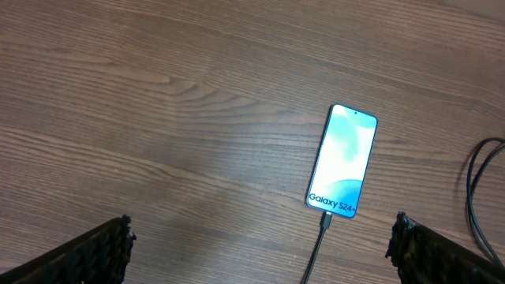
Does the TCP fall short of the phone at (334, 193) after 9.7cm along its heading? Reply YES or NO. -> YES
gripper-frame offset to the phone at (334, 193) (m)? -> 0.116m right, 0.155m down and 0.227m forward
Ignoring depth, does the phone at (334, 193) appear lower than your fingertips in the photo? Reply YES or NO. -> NO
